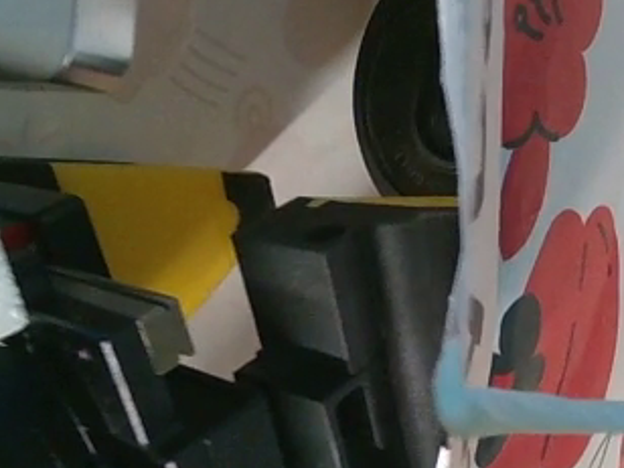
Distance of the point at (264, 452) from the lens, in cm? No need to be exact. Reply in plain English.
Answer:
The depth at the point at (264, 452) is 12 centimeters.
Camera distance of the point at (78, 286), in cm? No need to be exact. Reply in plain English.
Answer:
The point at (78, 286) lies at roughly 12 centimeters from the camera.
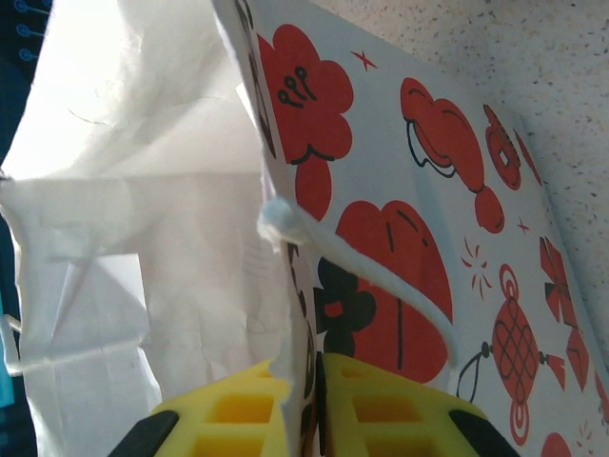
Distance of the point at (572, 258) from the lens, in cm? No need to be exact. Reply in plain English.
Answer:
The depth at the point at (572, 258) is 23 centimeters.
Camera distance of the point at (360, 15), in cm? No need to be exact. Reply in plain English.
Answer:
The point at (360, 15) lies at roughly 32 centimeters from the camera.
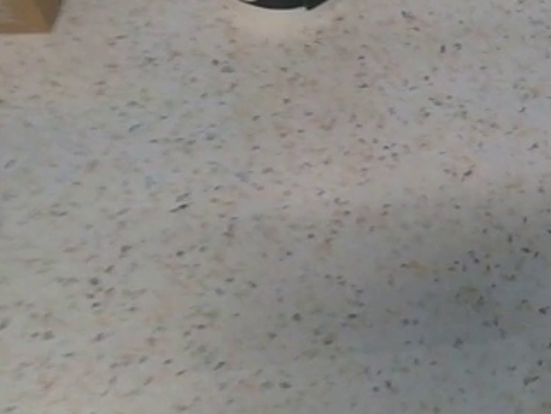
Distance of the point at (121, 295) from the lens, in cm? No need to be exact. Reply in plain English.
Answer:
The depth at the point at (121, 295) is 25 centimeters.
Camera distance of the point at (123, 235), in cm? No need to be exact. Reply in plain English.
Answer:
The point at (123, 235) lies at roughly 27 centimeters from the camera.
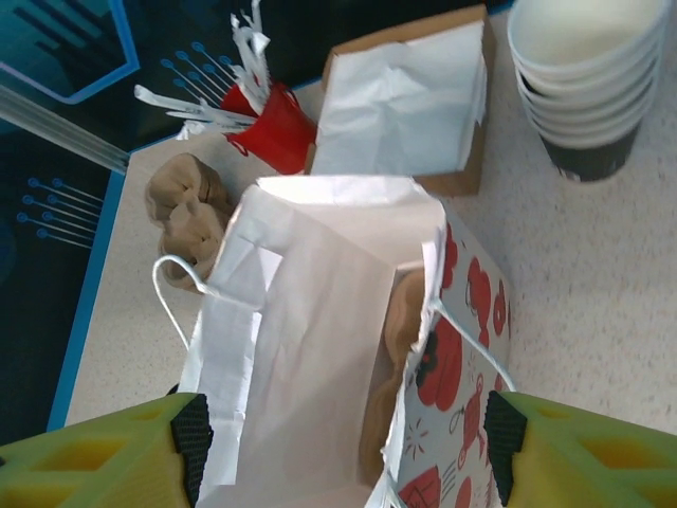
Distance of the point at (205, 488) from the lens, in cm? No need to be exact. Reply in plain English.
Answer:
The depth at the point at (205, 488) is 24 centimeters.
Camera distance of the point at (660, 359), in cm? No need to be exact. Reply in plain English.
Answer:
The point at (660, 359) lies at roughly 33 centimeters from the camera.
